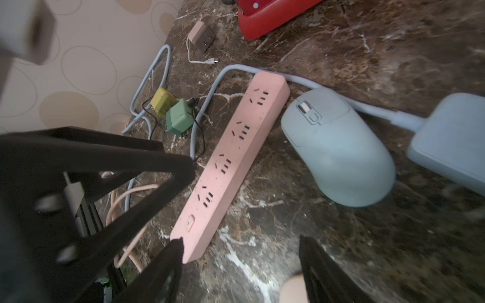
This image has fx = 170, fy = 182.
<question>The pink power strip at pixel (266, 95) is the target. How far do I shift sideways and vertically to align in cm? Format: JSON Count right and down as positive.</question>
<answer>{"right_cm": 3, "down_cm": -5}</answer>
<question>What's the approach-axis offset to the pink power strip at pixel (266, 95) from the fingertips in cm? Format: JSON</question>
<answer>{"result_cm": 13}</answer>
